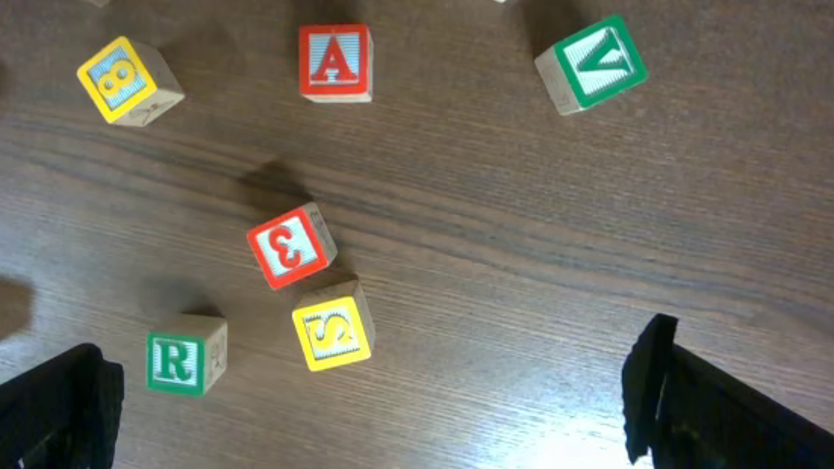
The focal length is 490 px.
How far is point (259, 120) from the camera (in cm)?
25.3
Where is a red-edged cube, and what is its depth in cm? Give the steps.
Pixel: (336, 44)
Opposite edges: (336, 24), (336, 102)
Span in the image = 102 - 24 = 78 px
Actual span ≈ 3.3 cm
Distance from the camera = focal length * actual span / span in the image = 490 * 3.3 / 78 = 20.7 cm
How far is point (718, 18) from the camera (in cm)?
22.3
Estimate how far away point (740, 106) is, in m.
0.23
